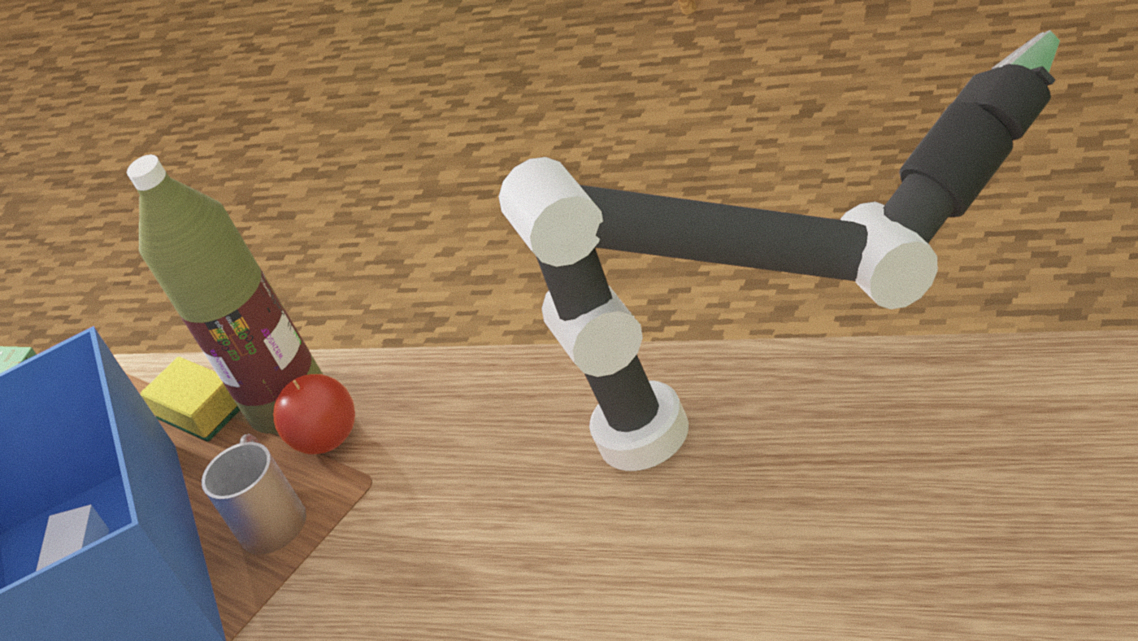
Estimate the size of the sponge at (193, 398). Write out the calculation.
Physical size ≈ 7.2 cm
Edge pixels: (168, 423), (217, 375)
Apparent size = √((217 − 168)² + (423 − 375)²) = 69 px
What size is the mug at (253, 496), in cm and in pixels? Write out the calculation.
Physical size ≈ 10.4 cm
Edge pixels: (223, 451), (286, 544)
Apparent size = √((286 − 223)² + (544 − 451)²) = 112 px
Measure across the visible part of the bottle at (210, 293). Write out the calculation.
Physical size ≈ 8.7 cm
Edge pixels: (178, 314), (257, 263)
Apparent size = √((257 − 178)² + (314 − 263)²) = 94 px
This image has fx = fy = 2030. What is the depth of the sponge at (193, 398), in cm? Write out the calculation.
Depth = focal length × physical size ÷ apparent size = 2030 × 7.2 ÷ 69 = 211.8 cm
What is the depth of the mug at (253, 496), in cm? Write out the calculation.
Depth = focal length × physical size ÷ apparent size = 2030 × 10.4 ÷ 112 = 188.5 cm
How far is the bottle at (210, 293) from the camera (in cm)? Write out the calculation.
Depth = focal length × physical size ÷ apparent size = 2030 × 8.7 ÷ 94 = 187.9 cm
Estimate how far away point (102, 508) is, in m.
1.993
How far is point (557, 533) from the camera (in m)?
1.761
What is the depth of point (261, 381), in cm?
194.4
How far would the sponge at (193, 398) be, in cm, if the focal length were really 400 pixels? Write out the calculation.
Depth = focal length × physical size ÷ apparent size = 400 × 7.2 ÷ 69 = 41.7 cm
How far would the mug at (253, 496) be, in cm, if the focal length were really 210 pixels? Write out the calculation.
Depth = focal length × physical size ÷ apparent size = 210 × 10.4 ÷ 112 = 19.5 cm
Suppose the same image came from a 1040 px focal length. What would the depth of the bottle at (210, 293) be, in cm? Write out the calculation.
Depth = focal length × physical size ÷ apparent size = 1040 × 8.7 ÷ 94 = 96.3 cm
